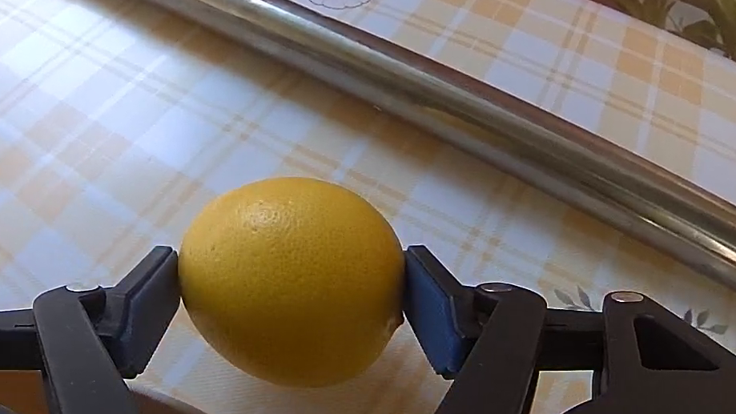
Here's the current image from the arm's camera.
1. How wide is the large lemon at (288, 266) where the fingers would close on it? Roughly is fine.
Approximately 47 mm
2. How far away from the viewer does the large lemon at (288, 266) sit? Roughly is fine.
Approximately 116 mm
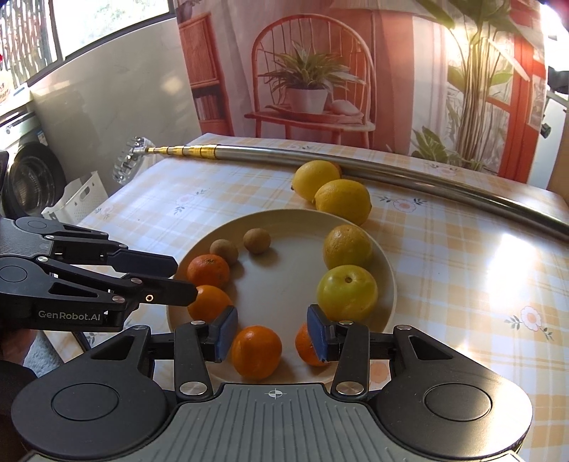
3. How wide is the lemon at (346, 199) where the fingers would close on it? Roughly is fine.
Approximately 61 mm
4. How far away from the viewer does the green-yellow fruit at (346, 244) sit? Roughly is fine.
Approximately 219 mm
